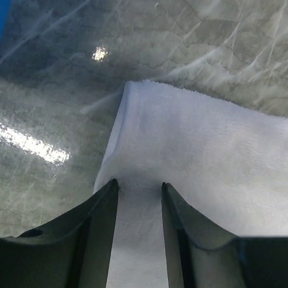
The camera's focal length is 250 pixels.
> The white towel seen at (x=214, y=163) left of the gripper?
No.
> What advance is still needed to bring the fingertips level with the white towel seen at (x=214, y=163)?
About 13 mm.
